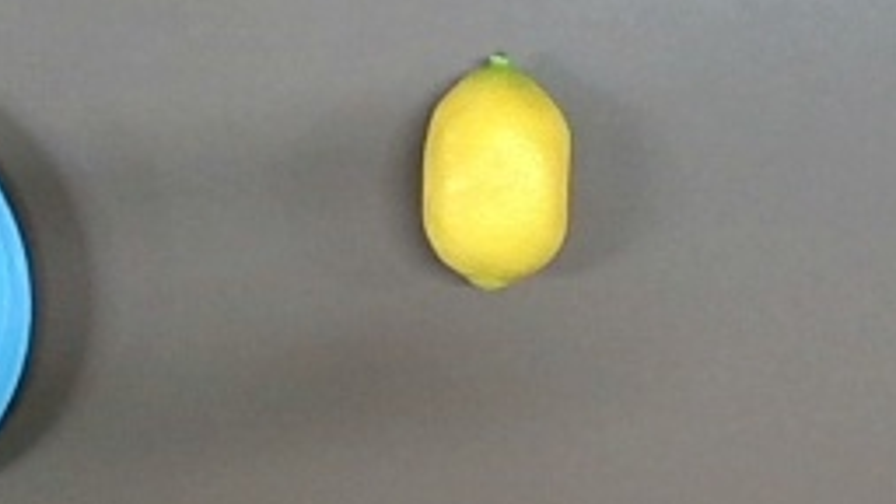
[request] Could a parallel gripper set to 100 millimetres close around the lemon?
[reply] yep
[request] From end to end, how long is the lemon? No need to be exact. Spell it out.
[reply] eighty-nine millimetres
